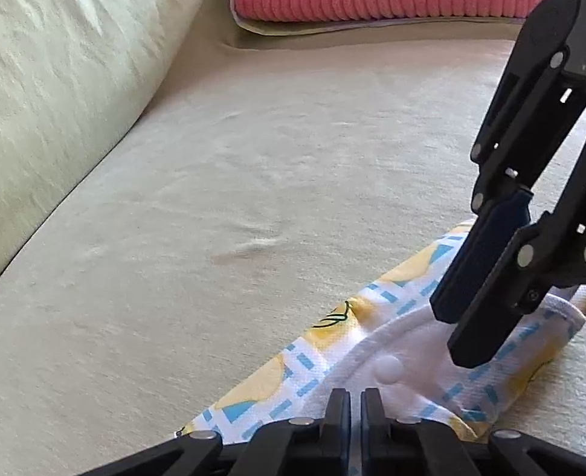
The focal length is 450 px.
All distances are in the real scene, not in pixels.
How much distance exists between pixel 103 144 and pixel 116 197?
13.5 cm

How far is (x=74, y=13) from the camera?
0.468 m

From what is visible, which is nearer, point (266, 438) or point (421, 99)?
point (266, 438)

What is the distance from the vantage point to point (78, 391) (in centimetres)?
27.1

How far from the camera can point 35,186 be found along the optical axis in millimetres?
455

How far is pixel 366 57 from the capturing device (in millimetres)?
524

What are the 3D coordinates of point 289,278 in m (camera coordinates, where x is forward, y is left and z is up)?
(0.283, 0.002, -0.025)

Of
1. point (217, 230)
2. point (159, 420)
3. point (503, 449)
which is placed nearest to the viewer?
point (503, 449)

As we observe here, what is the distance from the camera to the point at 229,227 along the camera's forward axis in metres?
0.343

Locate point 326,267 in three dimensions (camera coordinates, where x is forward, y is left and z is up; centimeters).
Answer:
(28.1, -2.1, -1.8)

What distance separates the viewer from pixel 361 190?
12.90 inches

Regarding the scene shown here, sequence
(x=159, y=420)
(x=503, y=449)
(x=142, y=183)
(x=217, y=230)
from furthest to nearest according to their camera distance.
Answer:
(x=142, y=183)
(x=217, y=230)
(x=159, y=420)
(x=503, y=449)

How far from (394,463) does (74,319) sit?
1.025 ft

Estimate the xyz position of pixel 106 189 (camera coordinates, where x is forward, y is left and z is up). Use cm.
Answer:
(47.6, 20.9, 5.8)

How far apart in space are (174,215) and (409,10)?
0.442 metres

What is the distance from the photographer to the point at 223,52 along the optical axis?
697mm

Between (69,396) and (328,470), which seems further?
(69,396)

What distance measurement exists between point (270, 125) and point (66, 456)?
0.350 metres

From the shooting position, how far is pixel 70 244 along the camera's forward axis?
0.418 meters

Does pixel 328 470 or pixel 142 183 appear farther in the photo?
pixel 142 183

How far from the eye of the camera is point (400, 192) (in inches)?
12.31

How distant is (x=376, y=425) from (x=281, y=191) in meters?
0.271

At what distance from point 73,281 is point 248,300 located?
189 millimetres
